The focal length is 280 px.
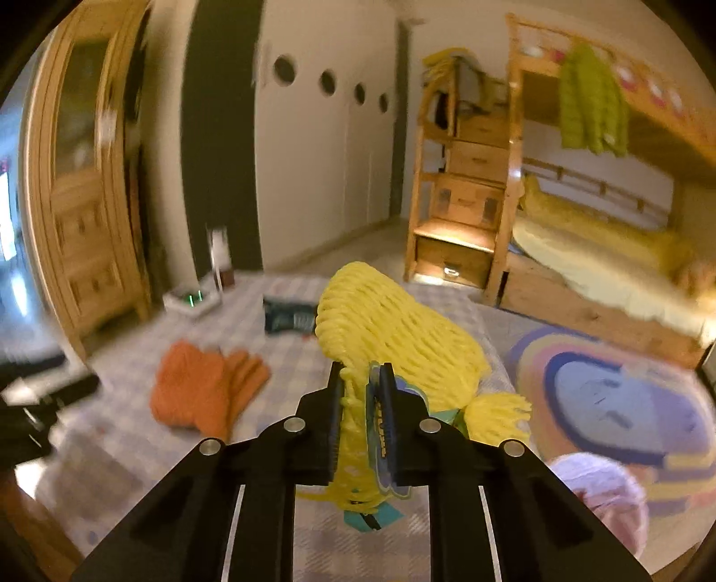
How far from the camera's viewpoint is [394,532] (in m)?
0.127

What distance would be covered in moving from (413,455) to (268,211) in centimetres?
136.4

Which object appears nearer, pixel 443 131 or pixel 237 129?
pixel 237 129

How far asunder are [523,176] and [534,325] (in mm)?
1170

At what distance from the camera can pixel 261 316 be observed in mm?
336

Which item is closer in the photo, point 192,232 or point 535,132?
point 192,232

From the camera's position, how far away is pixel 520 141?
87.2 centimetres

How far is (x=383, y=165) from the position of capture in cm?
211.0

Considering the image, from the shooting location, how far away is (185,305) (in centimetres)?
32.2

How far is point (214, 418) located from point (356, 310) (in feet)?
0.462

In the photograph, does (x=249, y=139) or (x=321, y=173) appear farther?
(x=321, y=173)

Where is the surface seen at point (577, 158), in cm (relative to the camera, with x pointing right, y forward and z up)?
(190.3, 161.8, 129.0)

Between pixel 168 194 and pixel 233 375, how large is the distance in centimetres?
108.3

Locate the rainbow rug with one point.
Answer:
[627, 394]

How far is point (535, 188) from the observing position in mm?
1689

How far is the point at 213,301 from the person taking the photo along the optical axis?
33.5cm

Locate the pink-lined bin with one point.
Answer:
(600,497)

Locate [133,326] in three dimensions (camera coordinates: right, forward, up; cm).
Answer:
(-106.0, 95.1, -10.1)

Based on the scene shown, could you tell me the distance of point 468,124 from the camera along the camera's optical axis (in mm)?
1704
